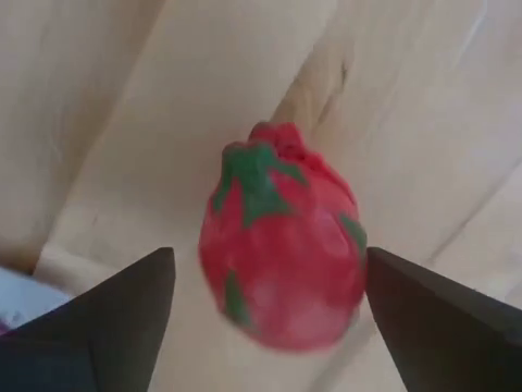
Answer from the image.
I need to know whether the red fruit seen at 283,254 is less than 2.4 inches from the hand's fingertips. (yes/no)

Yes

